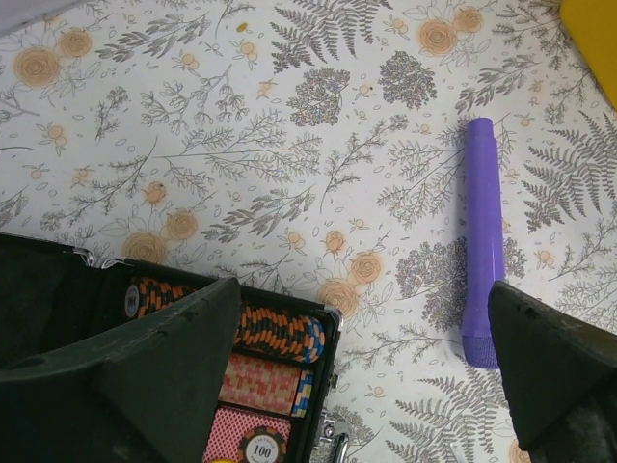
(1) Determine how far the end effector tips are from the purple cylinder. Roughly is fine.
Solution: 0.26 meters
